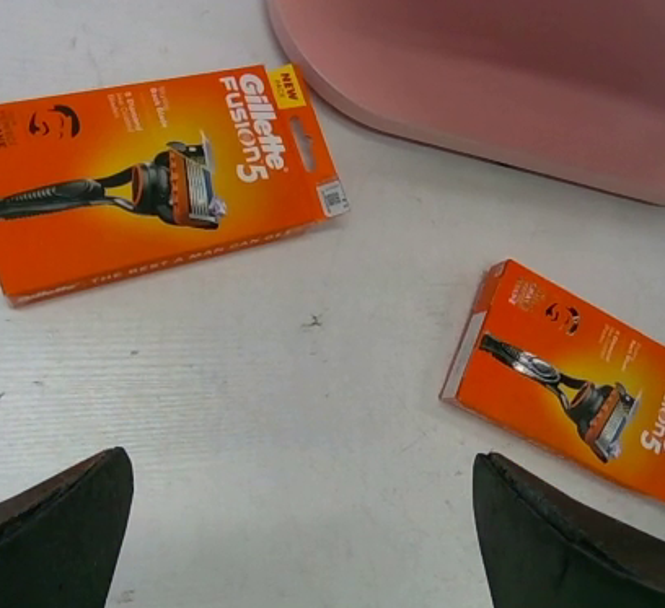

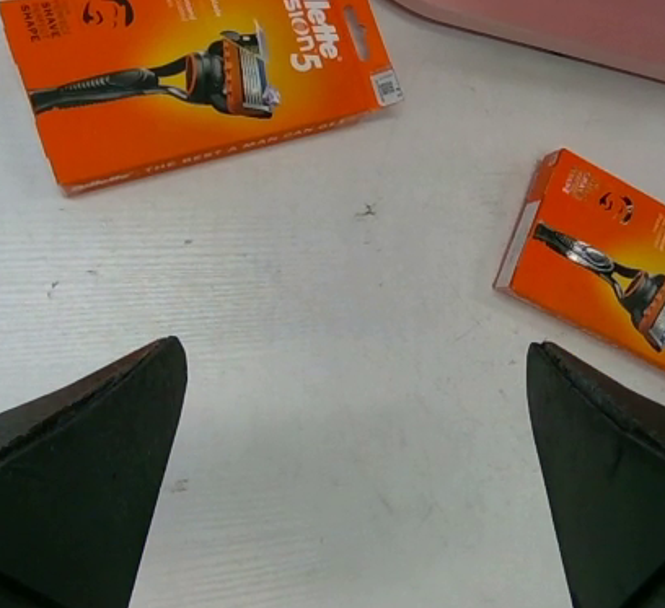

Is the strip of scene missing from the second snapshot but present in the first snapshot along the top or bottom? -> top
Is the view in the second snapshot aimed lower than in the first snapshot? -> yes
